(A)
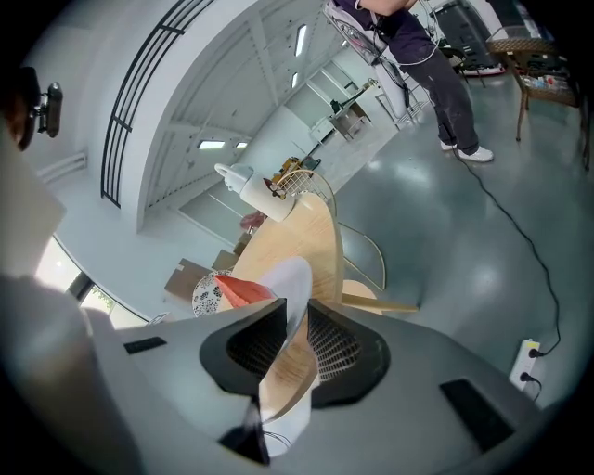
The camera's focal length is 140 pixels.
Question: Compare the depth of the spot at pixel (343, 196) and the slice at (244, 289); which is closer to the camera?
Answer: slice at (244, 289)

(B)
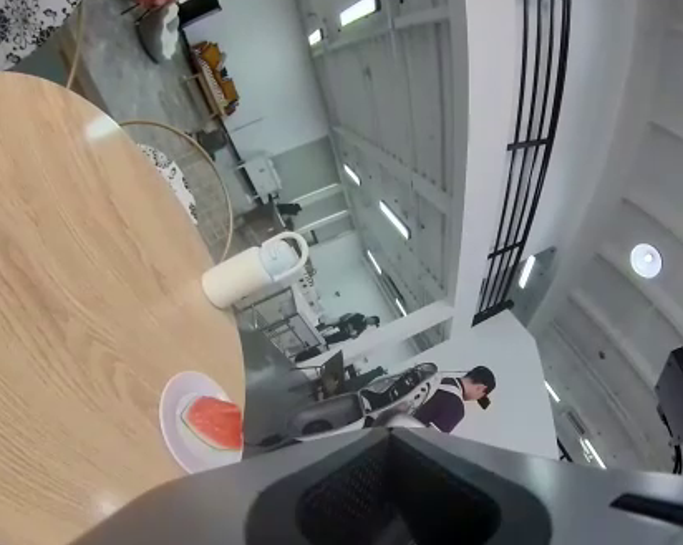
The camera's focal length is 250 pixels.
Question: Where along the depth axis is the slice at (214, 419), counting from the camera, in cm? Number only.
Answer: 26.7

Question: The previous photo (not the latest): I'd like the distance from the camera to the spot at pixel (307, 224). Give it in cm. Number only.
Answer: 23.8

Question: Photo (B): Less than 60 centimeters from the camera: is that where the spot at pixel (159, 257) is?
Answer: yes

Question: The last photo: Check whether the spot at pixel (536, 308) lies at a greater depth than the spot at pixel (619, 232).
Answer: yes

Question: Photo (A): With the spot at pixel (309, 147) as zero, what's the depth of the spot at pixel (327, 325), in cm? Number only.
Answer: -523.0

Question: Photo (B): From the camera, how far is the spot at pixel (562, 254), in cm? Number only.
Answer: 312.1

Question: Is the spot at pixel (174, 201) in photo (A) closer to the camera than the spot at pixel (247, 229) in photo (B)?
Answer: yes

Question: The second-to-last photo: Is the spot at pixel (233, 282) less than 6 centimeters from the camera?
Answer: no

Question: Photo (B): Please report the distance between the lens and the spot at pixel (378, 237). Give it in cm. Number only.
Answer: 525.2

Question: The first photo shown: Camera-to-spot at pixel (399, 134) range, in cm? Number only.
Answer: 129.2

